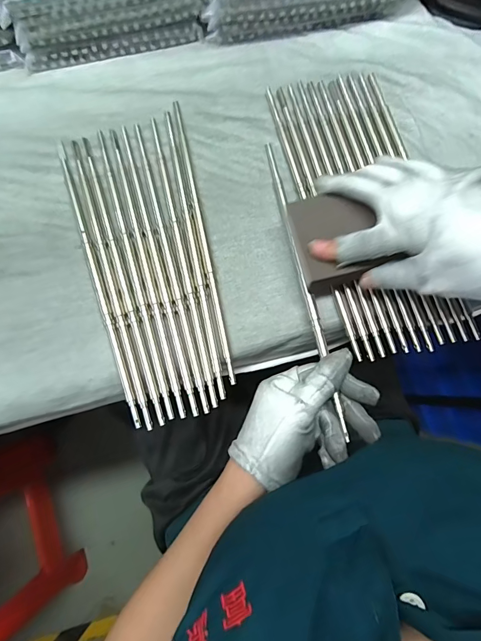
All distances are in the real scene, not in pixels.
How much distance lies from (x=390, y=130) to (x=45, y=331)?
356mm

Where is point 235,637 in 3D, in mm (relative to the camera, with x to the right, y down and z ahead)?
(-2, 155, 180)

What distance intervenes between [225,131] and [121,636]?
41.8cm

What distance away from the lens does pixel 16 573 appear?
1.014m

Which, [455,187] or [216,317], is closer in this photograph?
[455,187]

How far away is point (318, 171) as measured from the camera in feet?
1.084

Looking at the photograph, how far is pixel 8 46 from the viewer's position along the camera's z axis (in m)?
0.337

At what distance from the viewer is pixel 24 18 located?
0.305 meters

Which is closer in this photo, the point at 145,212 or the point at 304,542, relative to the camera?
the point at 304,542

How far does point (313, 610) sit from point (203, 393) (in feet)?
0.501

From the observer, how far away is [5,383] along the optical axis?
11.35 inches

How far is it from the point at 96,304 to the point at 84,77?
0.756 ft

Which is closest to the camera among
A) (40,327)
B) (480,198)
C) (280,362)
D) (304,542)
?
(304,542)

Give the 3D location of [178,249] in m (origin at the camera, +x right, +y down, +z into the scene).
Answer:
(-0.053, -0.061, 0.311)

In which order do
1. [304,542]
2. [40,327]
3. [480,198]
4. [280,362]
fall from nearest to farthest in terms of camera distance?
1. [304,542]
2. [480,198]
3. [40,327]
4. [280,362]

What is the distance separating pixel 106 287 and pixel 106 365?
64 mm

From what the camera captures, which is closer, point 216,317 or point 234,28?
point 216,317

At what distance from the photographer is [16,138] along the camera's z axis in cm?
33.3

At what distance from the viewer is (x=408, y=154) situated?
0.333 m

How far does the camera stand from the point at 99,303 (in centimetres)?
30.2

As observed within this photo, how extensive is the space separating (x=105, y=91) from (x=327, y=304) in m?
0.290

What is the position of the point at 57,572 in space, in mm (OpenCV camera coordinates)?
(-414, 568, 828)

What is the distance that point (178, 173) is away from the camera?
12.94 inches
